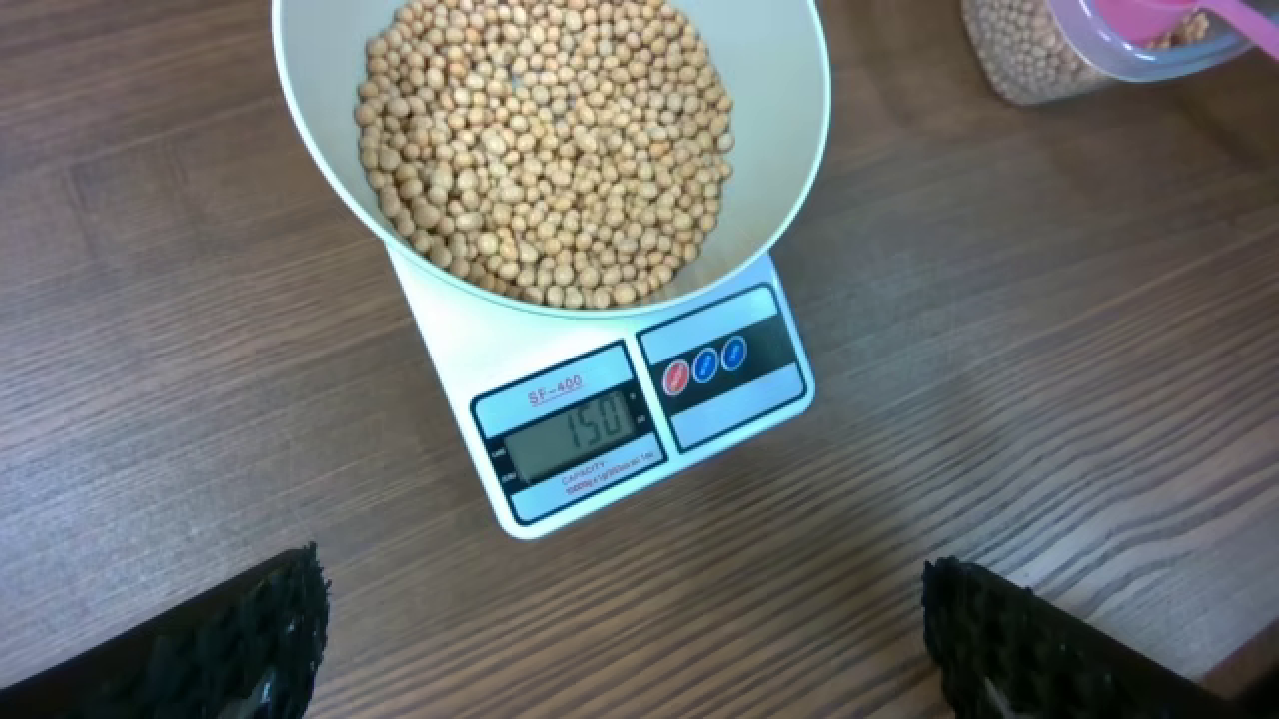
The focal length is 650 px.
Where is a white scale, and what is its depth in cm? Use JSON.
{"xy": [596, 402], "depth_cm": 26.7}
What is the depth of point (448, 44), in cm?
23.6
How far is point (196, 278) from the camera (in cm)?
25.2
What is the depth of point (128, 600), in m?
0.234
